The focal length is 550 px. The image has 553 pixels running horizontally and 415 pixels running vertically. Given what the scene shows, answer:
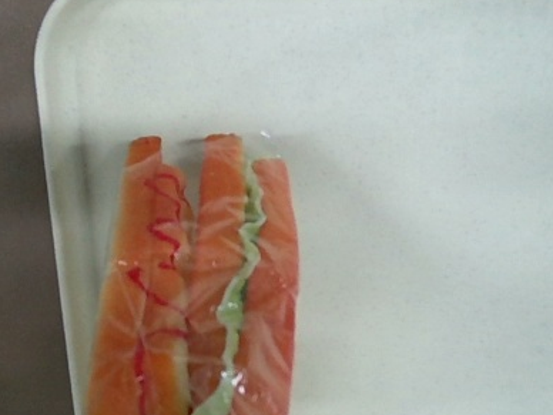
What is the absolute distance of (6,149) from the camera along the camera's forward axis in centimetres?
19.9

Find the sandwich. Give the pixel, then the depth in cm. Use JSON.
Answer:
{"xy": [195, 331], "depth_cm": 11.9}

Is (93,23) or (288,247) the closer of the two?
(288,247)

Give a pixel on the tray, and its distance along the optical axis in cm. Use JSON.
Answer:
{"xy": [476, 173], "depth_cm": 20.9}

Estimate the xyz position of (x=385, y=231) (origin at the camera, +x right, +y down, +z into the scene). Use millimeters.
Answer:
(41, 9, 211)

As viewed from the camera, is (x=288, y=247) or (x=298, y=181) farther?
(x=298, y=181)

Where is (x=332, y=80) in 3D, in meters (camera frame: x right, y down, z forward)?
(0.020, -0.045, 0.199)

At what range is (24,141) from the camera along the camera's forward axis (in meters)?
0.199

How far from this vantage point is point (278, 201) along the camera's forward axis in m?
0.153

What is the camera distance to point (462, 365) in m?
0.226

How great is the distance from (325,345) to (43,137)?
0.132 metres

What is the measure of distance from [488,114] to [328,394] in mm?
125

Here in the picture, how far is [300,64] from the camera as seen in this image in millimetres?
197

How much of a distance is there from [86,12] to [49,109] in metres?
0.035

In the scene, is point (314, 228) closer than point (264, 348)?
No

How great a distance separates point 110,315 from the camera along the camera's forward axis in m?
0.123

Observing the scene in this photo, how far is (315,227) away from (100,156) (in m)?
0.083

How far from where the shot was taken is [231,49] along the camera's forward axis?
19.4 cm

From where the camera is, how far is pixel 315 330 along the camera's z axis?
0.717ft
